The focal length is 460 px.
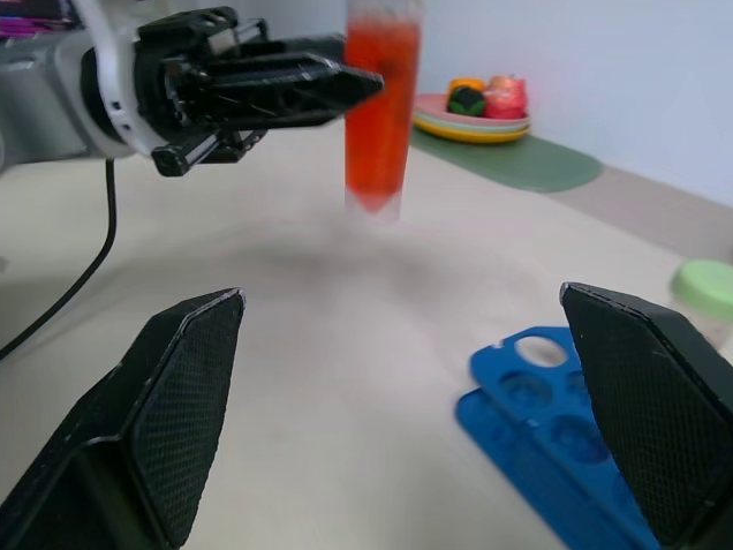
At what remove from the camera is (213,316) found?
84 mm

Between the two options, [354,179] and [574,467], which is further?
[354,179]

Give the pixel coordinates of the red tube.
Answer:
(380, 107)

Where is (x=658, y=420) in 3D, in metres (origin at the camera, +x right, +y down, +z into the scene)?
(0.045, 0.022, 0.070)

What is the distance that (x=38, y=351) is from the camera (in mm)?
291

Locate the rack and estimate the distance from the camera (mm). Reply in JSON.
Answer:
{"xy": [541, 413], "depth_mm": 224}

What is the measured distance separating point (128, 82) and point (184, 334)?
0.584 ft

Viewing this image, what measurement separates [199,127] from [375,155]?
3.92 inches

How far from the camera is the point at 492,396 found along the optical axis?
0.776 feet

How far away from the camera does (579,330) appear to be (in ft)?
0.313

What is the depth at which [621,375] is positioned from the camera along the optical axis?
0.079 m

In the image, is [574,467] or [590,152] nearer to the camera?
[574,467]

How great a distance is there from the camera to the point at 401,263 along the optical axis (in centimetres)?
40.4

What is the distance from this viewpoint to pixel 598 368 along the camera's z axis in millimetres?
87

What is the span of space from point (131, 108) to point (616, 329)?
0.213 meters

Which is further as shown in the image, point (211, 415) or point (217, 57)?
point (217, 57)

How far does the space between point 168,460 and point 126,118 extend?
0.188 m

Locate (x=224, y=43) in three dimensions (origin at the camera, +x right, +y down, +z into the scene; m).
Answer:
(-0.068, -0.110, 0.213)

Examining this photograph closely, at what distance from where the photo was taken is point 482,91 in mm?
727
